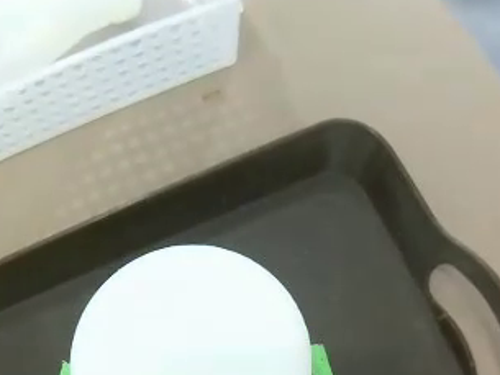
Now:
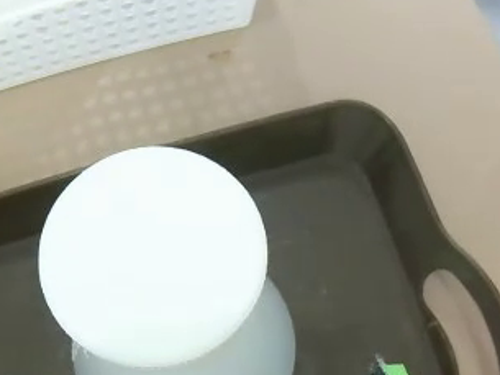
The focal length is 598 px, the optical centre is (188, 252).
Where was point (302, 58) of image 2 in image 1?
[289, 85]
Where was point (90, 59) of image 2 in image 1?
[94, 114]
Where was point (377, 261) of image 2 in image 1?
[383, 265]
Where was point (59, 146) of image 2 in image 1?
[75, 198]
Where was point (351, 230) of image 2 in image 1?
[354, 239]
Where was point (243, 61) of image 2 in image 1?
[235, 97]
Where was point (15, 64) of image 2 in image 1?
[25, 128]
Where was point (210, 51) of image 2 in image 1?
[203, 92]
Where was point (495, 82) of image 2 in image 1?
[475, 79]
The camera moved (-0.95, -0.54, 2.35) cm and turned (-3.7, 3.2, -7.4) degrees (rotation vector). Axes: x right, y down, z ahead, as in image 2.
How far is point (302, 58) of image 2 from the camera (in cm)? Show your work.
In image 1: (289, 85)
Lens distortion: too large to triangulate
Depth by eye: about 34.7 cm
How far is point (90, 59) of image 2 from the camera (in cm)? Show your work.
In image 1: (94, 114)
Lens distortion: too large to triangulate
Depth by eye: about 34.4 cm
